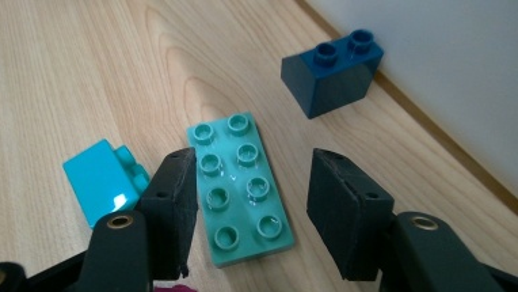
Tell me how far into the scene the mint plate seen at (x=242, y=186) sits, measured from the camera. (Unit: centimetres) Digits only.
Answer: 12.1
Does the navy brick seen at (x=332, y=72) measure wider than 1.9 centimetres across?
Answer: yes
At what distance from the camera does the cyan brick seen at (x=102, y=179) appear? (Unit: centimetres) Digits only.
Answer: 10.6
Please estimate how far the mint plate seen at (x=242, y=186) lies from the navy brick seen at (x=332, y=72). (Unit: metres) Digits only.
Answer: 0.060
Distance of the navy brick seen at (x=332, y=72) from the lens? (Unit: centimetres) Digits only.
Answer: 12.2
